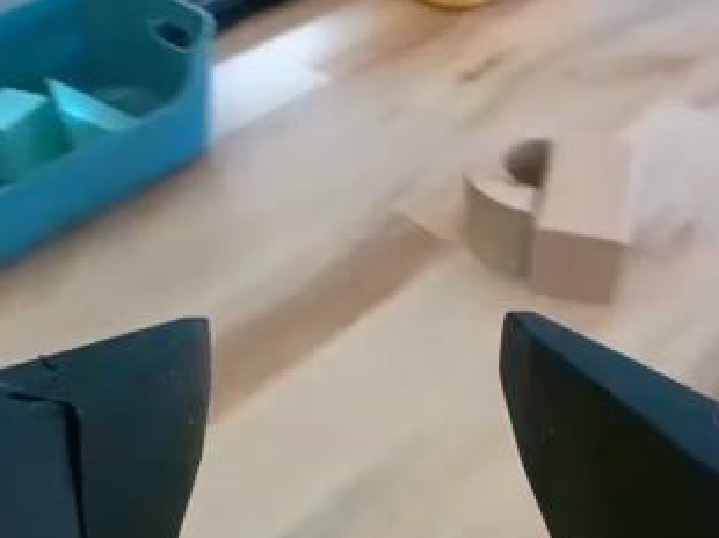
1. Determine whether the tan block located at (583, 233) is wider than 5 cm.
no
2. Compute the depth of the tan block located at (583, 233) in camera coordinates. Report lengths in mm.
247 mm
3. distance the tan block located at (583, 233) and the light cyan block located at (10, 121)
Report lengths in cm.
24.0 cm
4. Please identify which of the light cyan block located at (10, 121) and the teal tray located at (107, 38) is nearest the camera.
the light cyan block
